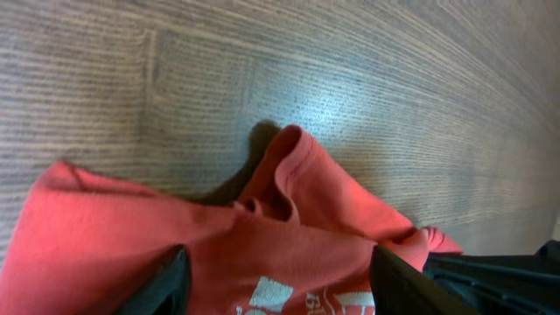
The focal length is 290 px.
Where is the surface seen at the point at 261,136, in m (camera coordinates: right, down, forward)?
(-0.008, -0.010, 0.123)

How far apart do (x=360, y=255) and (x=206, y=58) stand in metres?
0.100

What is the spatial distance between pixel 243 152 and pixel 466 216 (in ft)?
0.928

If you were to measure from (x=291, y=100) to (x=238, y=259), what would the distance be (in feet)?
0.233

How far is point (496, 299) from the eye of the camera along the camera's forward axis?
0.171m

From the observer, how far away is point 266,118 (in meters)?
0.122

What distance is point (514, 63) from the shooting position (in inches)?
11.56

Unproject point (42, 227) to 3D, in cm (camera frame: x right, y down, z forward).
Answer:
(-6.7, 1.9, 7.9)

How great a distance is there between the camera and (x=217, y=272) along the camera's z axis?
10.0 centimetres

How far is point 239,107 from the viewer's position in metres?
0.114

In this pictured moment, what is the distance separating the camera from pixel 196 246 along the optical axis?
0.101m

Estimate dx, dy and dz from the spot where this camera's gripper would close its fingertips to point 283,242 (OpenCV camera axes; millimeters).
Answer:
(2, -2, 11)

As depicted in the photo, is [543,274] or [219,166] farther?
[543,274]

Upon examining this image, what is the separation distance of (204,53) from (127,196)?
0.055 m

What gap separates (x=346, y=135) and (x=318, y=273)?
0.252 ft

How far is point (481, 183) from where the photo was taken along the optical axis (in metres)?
0.303

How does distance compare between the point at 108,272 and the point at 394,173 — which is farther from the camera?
the point at 394,173

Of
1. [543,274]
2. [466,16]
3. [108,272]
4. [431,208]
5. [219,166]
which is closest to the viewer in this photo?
[108,272]

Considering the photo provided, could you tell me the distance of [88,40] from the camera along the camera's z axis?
0.081 m

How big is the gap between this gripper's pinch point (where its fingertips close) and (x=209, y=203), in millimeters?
37

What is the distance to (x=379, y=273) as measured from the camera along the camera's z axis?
0.087 metres

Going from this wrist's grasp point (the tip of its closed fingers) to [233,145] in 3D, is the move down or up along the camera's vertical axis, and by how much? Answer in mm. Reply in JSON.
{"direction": "up", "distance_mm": 39}

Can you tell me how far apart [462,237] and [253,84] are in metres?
0.300

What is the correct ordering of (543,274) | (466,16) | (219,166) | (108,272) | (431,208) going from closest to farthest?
(108,272) < (219,166) < (543,274) < (466,16) < (431,208)

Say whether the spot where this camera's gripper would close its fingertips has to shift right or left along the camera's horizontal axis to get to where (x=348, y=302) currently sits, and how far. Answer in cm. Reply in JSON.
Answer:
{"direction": "right", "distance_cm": 2.8}

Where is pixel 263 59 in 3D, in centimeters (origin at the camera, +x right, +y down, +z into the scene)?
(-0.7, -4.0, 11.6)

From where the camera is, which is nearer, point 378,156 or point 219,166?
point 219,166
